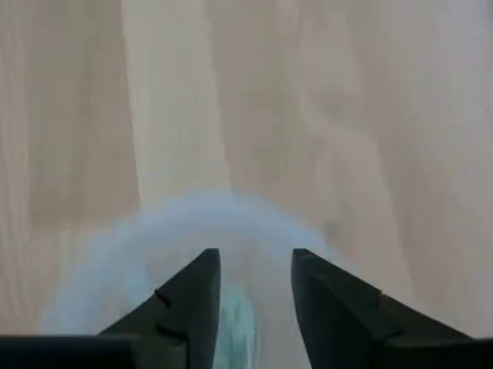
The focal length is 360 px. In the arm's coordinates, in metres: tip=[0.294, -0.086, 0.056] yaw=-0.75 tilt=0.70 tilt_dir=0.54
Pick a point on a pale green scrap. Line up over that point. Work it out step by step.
Pale green scrap: pixel (237, 323)
Where the gripper would land: (208, 281)
Offset right in the image ~ 0.013 m
Offset up in the image ~ -0.019 m
Image right, in the arm's axes = (cos(yaw), sin(yaw)) = (cos(-0.75), sin(-0.75)) = (0.732, -0.682)
Image up, in the arm's axes = (-sin(yaw), cos(yaw)) = (0.682, 0.732)
Move = offset right * image right + offset up * image up = 0.013 * (0.732, -0.682) + (-0.019) * (0.682, 0.732) = (-0.003, -0.023) m
Goal = tip + move = (0.294, -0.086) + (-0.003, -0.023) = (0.291, -0.109) m
Length of the move = sqrt((-0.003)**2 + (-0.023)**2) = 0.023 m
Lined up already (within 0.02 m)? 0.023 >= 0.02, so no
